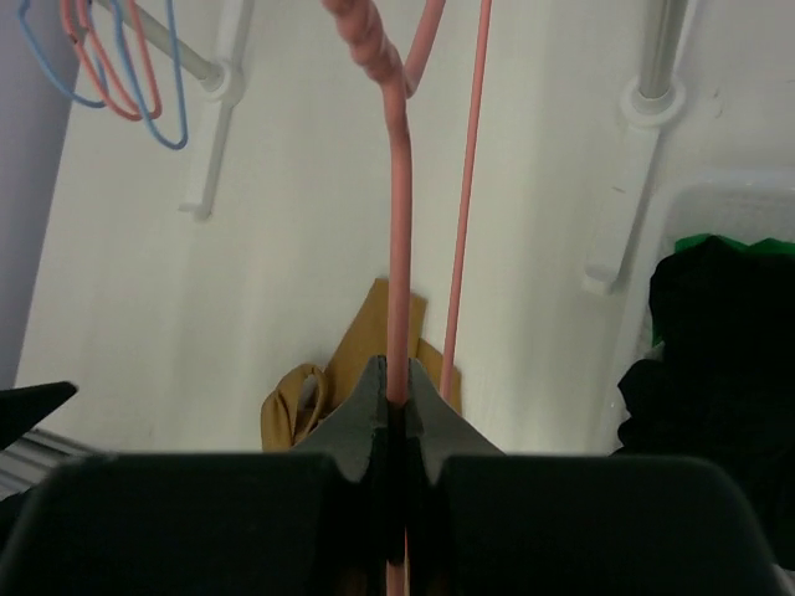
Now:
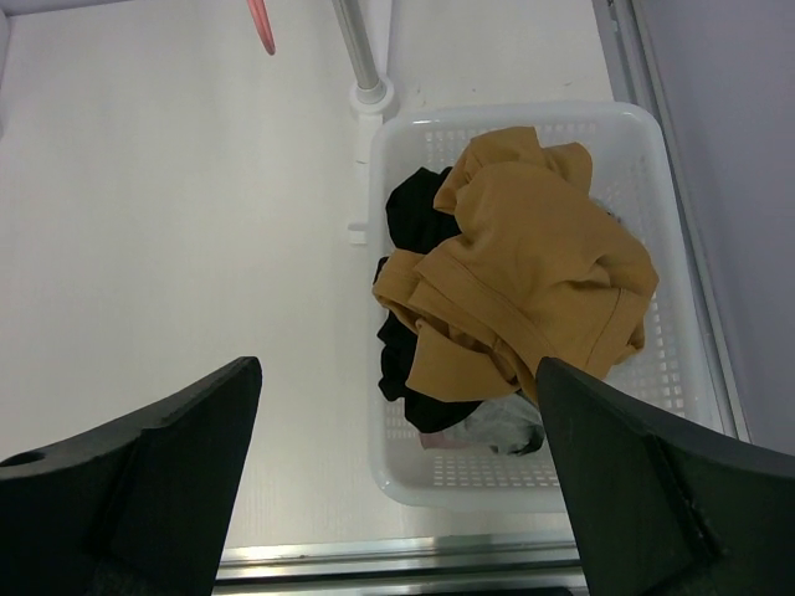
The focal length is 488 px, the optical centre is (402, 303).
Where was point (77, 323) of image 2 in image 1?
[295, 305]
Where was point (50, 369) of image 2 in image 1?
[270, 343]
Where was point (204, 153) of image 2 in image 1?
[435, 144]
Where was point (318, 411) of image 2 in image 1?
hidden
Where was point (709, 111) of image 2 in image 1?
out of view
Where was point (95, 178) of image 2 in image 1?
[323, 155]
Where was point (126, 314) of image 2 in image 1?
[339, 308]
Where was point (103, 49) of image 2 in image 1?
out of view
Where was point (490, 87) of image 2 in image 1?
out of view
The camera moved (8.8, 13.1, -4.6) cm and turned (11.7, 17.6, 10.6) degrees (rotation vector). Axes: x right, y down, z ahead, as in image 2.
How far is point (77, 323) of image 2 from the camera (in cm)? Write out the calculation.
In image 1: (295, 305)
Lens distortion: small
Corrected for the turn = (295, 305) rotated by (-11.7, -17.6, -10.6) degrees = (128, 452)
Shift in y = 452 - 323 = 129 px
Pixels from centre = 452 - 303 = 149 px
Depth = (focal length * move down - pixels from centre * move ahead) / shift = (488 * 13.1 - 149 * (-4.6)) / 129 = (6392.8 - (-685.4)) / 129 = 7078.2 / 129 = 54.9 cm
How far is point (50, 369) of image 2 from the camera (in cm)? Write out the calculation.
In image 1: (270, 343)
Lens distortion: small
Corrected for the turn = (270, 343) rotated by (-11.7, -17.6, -10.6) degrees = (100, 505)
Shift in y = 505 - 369 = 136 px
Pixels from centre = 505 - 303 = 202 px
Depth = (focal length * move down - pixels from centre * move ahead) / shift = (488 * 13.1 - 202 * (-4.6)) / 136 = (6392.8 - (-929.2)) / 136 = 7322 / 136 = 53.8 cm
